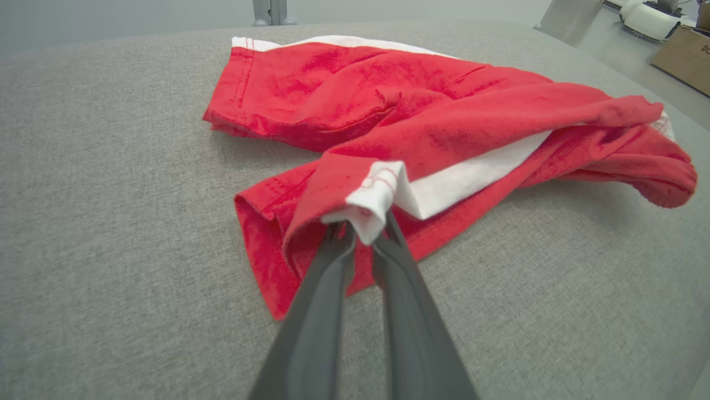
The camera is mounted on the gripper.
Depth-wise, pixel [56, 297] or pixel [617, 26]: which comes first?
pixel [56, 297]

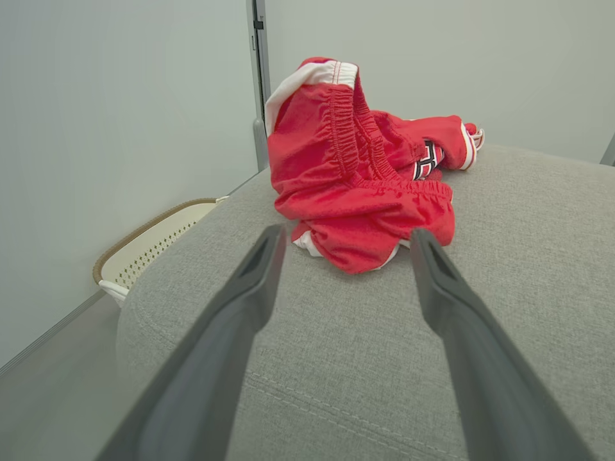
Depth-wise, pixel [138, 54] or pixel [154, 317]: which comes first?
pixel [154, 317]

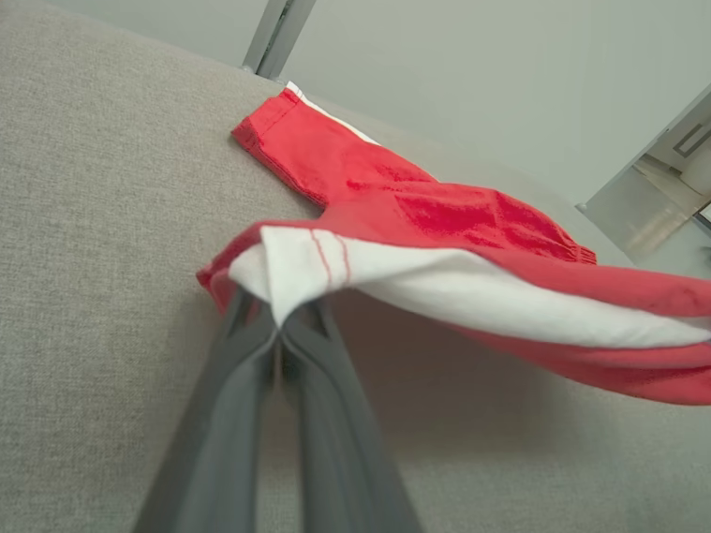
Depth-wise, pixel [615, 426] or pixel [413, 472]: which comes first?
pixel [413, 472]

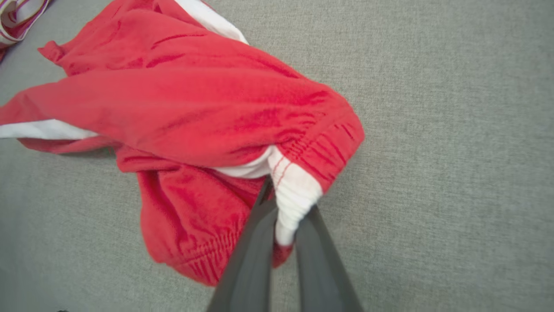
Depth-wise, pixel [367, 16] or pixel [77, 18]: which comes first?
pixel [367, 16]

